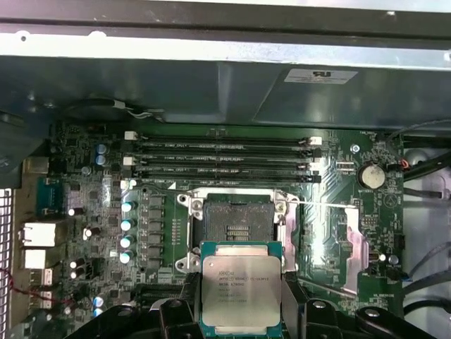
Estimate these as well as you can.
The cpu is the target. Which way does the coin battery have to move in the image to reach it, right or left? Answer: left
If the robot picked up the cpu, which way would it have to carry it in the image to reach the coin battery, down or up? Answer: up
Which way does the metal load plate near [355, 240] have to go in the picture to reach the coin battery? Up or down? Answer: up
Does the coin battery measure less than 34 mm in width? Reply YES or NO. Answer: YES
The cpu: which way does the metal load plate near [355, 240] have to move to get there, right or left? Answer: left
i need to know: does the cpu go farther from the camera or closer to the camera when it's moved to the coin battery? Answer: farther
